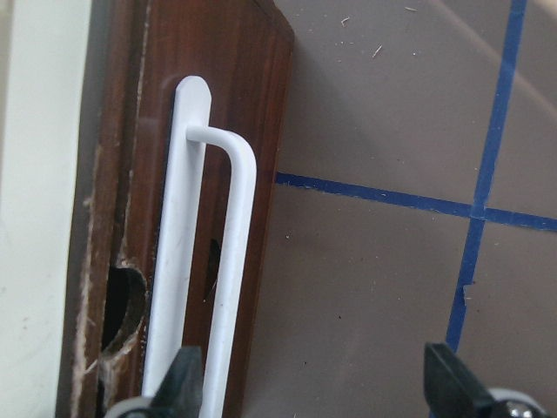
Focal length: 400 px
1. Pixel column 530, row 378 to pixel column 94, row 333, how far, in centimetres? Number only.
28.8
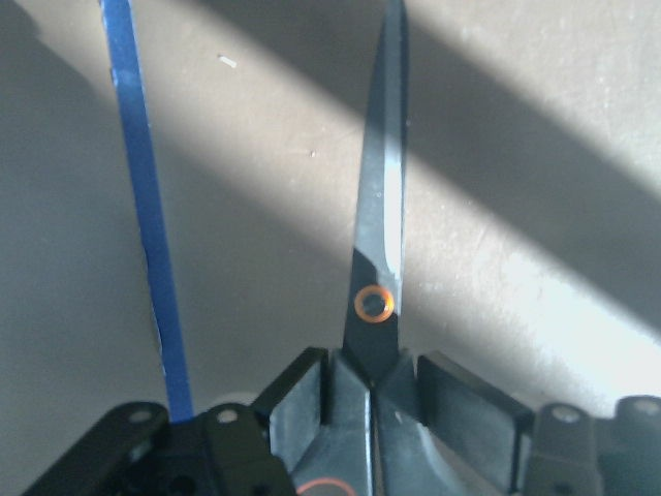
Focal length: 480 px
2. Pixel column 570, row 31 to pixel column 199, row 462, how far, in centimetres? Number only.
15.3
